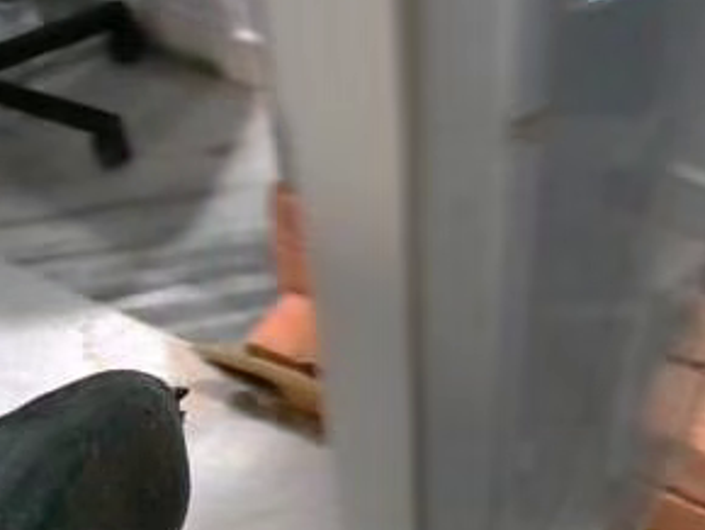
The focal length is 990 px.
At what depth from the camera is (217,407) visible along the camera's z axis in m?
1.073

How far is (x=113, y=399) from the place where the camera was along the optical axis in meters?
0.089

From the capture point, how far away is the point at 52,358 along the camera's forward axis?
1149mm

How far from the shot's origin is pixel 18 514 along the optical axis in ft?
0.227

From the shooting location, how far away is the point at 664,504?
0.808 metres

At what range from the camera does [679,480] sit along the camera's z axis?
0.789 metres
